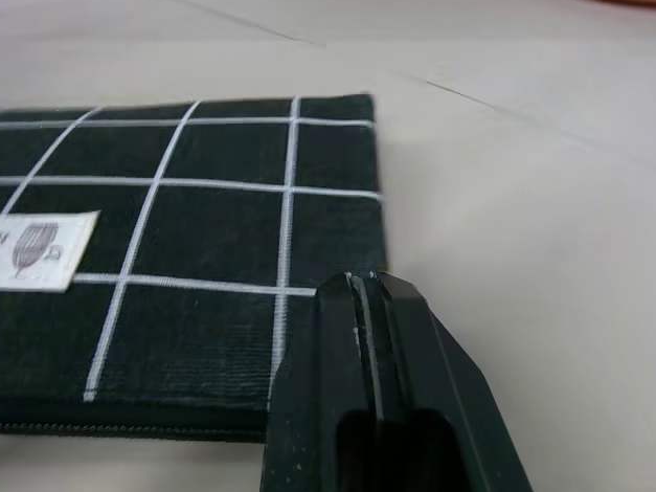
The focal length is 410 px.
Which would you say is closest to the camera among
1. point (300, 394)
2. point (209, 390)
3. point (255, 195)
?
point (300, 394)

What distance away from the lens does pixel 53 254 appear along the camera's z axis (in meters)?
0.110

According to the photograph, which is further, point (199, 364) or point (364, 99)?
point (364, 99)

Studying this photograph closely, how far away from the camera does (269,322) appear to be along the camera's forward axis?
9.8 cm

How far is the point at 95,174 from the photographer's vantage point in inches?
5.26

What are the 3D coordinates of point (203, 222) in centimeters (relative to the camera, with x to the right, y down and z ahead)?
(-3.6, -0.7, 12.0)

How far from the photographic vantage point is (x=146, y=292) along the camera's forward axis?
10.3cm

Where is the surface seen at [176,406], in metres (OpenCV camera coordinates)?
(-0.032, 0.034, 0.085)

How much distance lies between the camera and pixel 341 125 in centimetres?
15.6

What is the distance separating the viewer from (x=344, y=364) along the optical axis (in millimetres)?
62

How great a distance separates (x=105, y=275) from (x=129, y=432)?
0.130 feet

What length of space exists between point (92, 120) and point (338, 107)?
9.5 centimetres

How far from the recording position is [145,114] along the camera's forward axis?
15.7 cm

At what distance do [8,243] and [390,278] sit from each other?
10.6 cm

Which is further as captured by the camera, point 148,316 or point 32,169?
point 32,169

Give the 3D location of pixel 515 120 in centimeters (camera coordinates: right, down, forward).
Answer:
(8.8, -5.9, 19.4)

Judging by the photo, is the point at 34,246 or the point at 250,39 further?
the point at 250,39

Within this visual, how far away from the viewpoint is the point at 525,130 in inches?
7.44

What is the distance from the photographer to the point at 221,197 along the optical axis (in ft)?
0.416

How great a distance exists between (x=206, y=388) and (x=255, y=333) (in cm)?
1.6

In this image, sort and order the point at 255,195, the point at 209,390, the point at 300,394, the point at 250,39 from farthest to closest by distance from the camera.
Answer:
1. the point at 250,39
2. the point at 255,195
3. the point at 209,390
4. the point at 300,394

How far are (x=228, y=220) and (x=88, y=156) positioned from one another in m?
0.061
